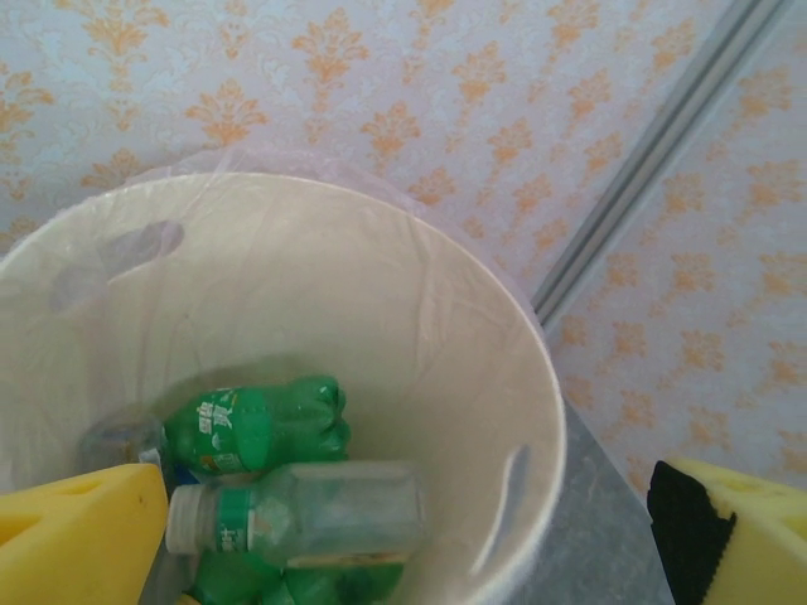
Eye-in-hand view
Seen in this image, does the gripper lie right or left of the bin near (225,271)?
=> right
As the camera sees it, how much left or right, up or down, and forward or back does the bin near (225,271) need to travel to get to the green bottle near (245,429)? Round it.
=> right 1 cm, then down 11 cm, then back 0 cm
